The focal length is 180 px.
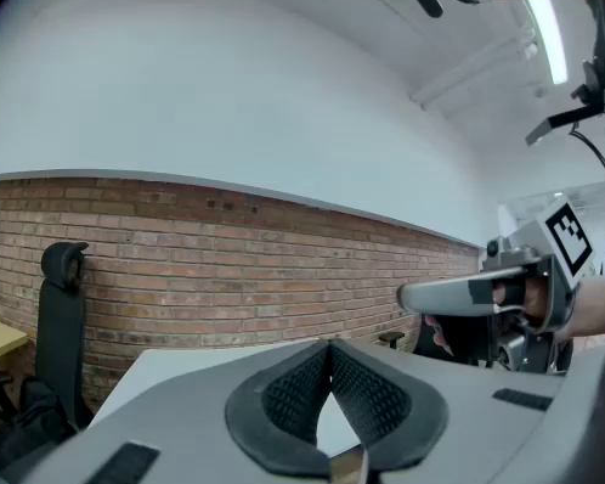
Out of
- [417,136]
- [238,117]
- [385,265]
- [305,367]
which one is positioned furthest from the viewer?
[417,136]

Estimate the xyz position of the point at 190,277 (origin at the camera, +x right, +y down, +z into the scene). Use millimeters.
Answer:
(-473, 142, 717)

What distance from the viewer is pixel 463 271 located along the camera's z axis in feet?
5.683

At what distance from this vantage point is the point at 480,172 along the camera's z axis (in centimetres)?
205.1

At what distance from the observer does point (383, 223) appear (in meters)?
1.171

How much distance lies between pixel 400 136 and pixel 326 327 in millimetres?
1408

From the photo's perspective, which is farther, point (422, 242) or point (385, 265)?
point (422, 242)

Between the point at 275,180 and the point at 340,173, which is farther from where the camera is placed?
the point at 340,173

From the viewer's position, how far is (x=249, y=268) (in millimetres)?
818

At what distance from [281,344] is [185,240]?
0.642 metres

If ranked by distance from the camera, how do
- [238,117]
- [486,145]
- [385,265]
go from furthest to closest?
[486,145], [385,265], [238,117]

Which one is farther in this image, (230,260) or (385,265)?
(385,265)

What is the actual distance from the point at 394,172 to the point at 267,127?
0.810 m

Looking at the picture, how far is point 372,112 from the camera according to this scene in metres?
1.056

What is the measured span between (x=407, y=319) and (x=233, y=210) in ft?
4.589

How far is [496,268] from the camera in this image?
4.53 inches

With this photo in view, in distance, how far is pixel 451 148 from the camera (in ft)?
5.161

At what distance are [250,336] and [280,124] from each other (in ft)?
3.198

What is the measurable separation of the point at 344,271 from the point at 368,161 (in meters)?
0.663

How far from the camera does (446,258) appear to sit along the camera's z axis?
154.2 cm

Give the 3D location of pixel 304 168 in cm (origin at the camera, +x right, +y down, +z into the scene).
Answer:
(0.3, -33.4, 81.2)

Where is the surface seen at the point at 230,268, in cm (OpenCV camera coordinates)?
(-31.7, 11.0, 78.5)

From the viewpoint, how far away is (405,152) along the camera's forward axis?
1.152 metres
